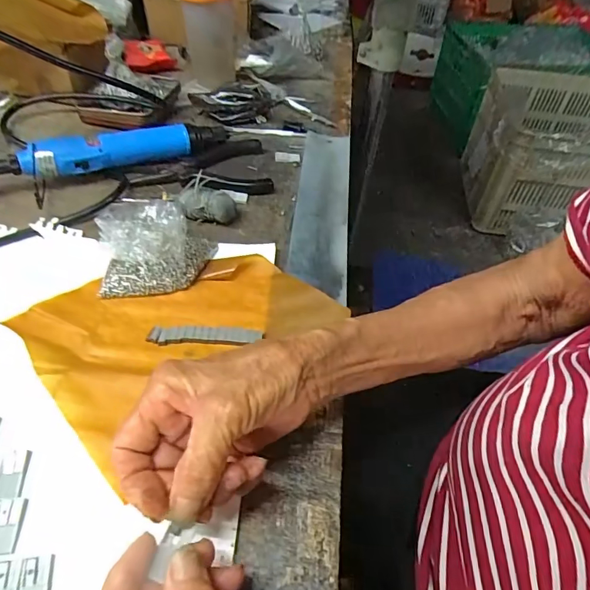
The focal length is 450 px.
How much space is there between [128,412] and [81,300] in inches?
4.84

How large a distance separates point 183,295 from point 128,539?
0.182m

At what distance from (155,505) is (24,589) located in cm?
8.4

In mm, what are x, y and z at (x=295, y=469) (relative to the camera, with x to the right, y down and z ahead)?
(0, 107, 277)

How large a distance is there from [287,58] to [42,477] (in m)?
0.621

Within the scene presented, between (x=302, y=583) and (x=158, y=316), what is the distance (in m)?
0.208

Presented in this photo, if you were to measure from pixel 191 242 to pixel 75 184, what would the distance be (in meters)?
0.175

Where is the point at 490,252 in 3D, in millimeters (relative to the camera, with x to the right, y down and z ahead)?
(659, -141, 1511)

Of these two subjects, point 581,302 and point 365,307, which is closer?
point 581,302

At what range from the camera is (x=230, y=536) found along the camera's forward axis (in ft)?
0.801

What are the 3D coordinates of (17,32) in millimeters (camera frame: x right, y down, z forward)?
(-357, -338, 579)

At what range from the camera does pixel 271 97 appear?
64.1cm

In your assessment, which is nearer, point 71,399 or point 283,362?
point 283,362

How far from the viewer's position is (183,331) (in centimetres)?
33.5

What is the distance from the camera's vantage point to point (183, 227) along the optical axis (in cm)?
36.5

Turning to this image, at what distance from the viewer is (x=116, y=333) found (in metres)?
0.338

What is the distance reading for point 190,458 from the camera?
0.205 meters

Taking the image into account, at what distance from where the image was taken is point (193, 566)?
19.2 centimetres

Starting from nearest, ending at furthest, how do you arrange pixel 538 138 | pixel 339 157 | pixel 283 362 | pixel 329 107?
pixel 283 362, pixel 339 157, pixel 329 107, pixel 538 138

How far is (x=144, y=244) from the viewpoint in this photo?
13.59 inches

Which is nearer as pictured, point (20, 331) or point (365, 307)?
point (20, 331)

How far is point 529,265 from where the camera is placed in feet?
1.009

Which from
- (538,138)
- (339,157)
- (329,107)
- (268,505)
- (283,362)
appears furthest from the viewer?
(538,138)
